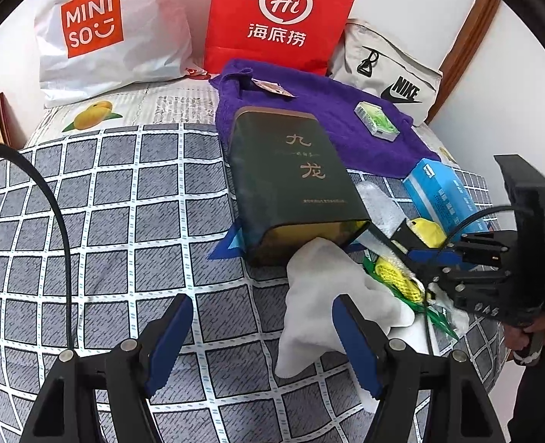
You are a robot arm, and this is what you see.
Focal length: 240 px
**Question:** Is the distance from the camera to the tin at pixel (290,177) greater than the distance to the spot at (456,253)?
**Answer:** nope

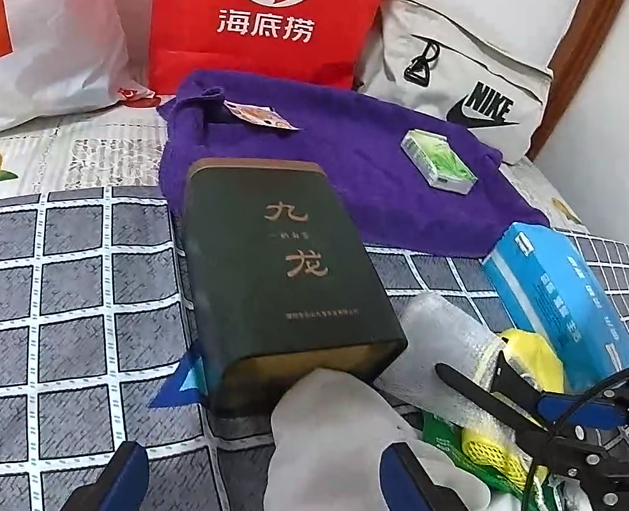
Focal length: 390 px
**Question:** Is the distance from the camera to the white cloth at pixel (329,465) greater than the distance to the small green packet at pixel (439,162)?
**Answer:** nope

